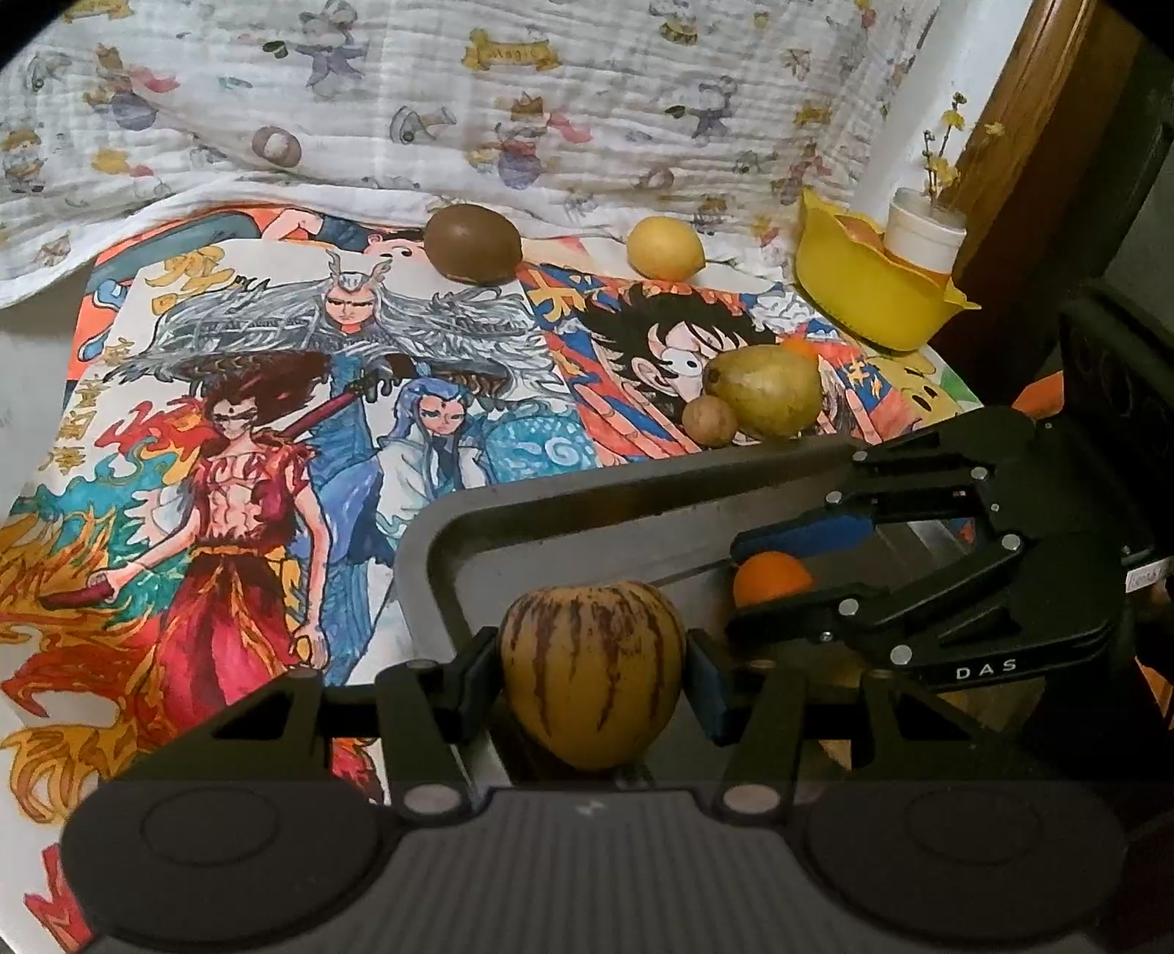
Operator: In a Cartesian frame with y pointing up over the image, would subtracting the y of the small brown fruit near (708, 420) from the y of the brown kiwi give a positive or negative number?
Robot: positive
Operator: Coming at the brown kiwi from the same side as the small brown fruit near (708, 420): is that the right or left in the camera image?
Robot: right
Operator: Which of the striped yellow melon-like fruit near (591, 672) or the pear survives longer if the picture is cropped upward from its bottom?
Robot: the pear
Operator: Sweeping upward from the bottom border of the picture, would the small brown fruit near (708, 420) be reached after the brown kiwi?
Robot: no
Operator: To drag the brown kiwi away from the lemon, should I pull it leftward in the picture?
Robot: yes
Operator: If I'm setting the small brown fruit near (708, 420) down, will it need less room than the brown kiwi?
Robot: yes
